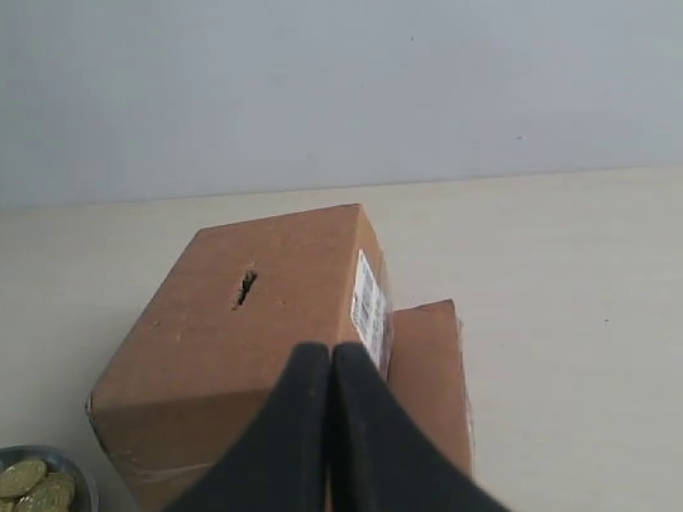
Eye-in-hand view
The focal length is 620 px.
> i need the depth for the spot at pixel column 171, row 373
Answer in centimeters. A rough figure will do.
About 33cm.
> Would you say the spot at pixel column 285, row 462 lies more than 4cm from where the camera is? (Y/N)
Y.
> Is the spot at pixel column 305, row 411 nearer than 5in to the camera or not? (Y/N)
Y.
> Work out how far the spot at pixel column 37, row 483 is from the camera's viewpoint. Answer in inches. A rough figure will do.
About 16in.
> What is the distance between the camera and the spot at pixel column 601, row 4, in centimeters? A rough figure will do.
About 55cm.
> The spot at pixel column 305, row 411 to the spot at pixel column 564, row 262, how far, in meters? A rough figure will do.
About 0.47m.
